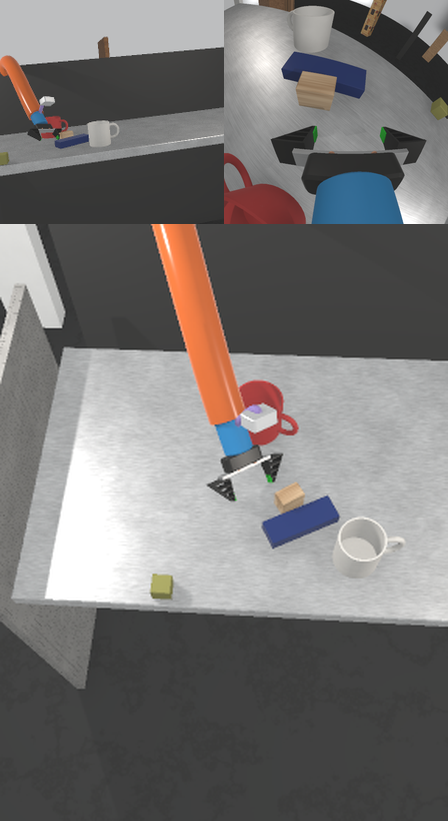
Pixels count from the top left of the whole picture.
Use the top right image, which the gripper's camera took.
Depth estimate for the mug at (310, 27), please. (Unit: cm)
The mug at (310, 27) sits about 15.7 cm away.
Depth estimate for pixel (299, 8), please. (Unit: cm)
Pixel (299, 8) sits about 15.6 cm away.
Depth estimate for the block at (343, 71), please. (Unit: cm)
The block at (343, 71) sits about 16.6 cm away.
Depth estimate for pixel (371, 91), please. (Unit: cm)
Pixel (371, 91) sits about 19.1 cm away.
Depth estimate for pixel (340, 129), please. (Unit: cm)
Pixel (340, 129) sits about 15.4 cm away.
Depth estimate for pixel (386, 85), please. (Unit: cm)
Pixel (386, 85) sits about 20.6 cm away.
